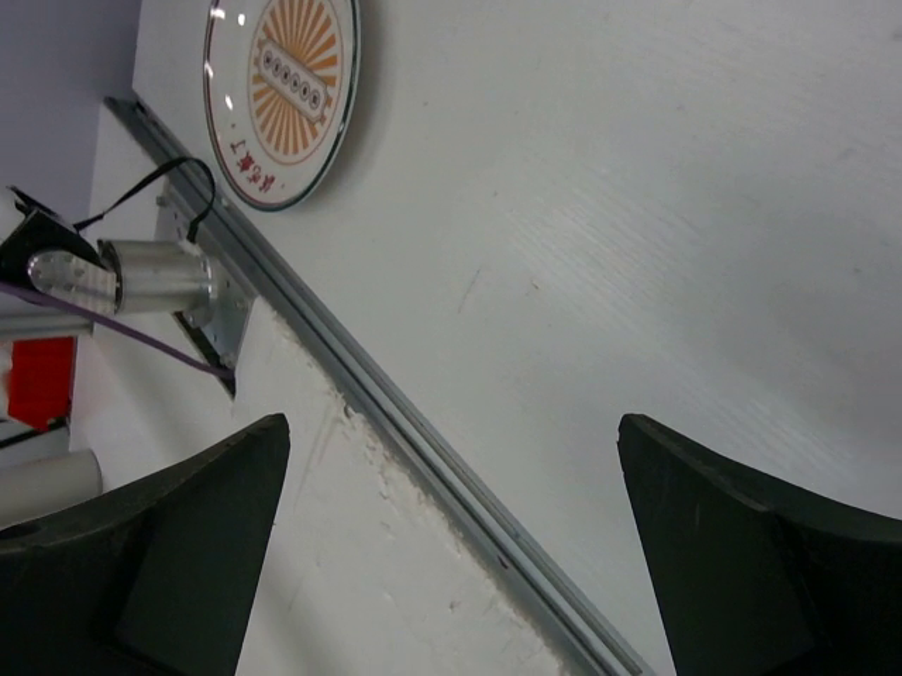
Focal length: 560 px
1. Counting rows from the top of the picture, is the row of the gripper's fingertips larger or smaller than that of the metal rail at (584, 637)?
Smaller.
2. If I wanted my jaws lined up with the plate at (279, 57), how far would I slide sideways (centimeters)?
12.5 cm left.
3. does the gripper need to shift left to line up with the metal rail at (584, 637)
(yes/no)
No.
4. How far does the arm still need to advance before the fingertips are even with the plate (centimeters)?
34.2 cm.
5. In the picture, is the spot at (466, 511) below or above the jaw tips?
Below.
